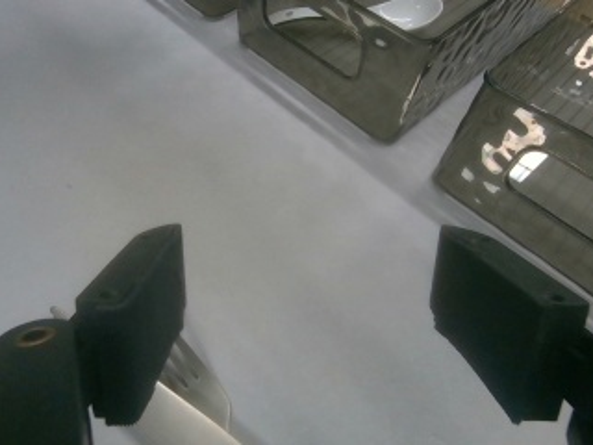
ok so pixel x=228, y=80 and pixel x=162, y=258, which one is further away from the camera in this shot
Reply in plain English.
Seen from the camera, of pixel x=228, y=80 and pixel x=162, y=258 the further one is pixel x=228, y=80.
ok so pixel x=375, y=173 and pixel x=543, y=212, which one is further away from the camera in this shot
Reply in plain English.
Seen from the camera, of pixel x=375, y=173 and pixel x=543, y=212 the further one is pixel x=375, y=173.
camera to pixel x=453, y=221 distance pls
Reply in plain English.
Pixel x=453, y=221 has a depth from the camera of 9.5 inches.
